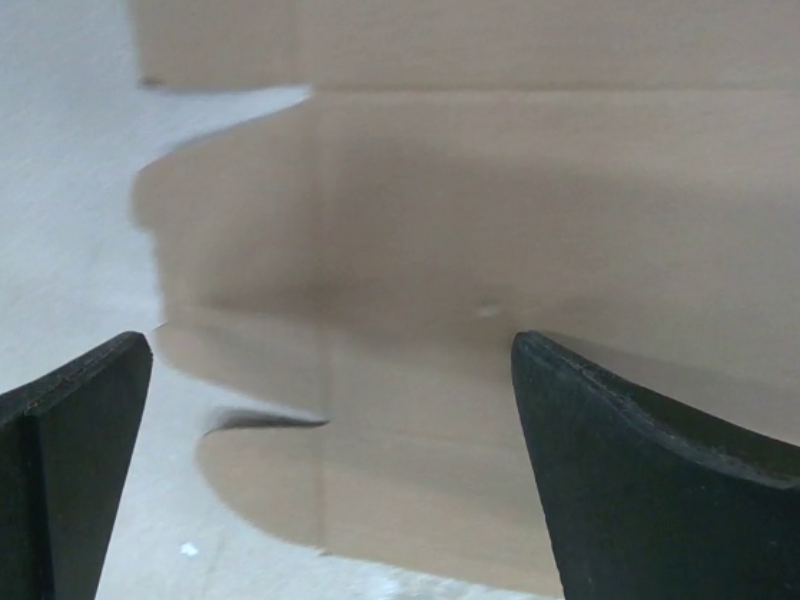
The box located at (598,155) sits 7.4 centimetres from the gripper's fingertips.
